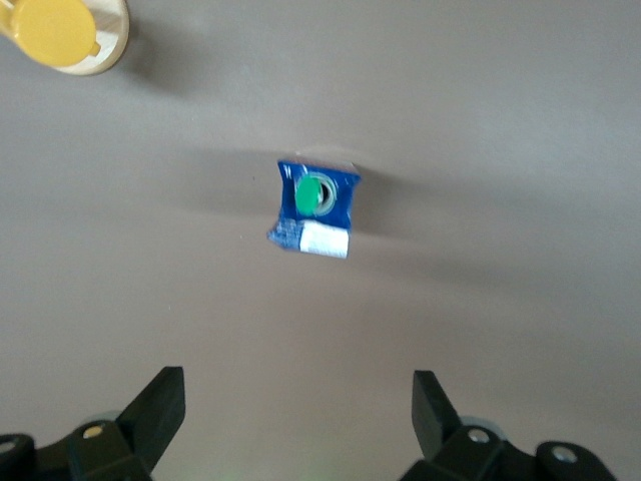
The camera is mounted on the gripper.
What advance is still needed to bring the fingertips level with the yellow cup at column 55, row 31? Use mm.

187 mm forward.

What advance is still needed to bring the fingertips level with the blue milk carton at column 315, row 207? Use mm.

159 mm forward.

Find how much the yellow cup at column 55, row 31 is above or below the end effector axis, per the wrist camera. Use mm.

Just 230 mm up.

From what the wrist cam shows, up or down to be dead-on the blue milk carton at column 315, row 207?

The gripper should go up.

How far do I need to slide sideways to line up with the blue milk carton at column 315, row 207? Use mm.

Close to 4 mm to the right.

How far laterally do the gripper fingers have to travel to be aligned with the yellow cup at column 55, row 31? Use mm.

Approximately 220 mm to the left.

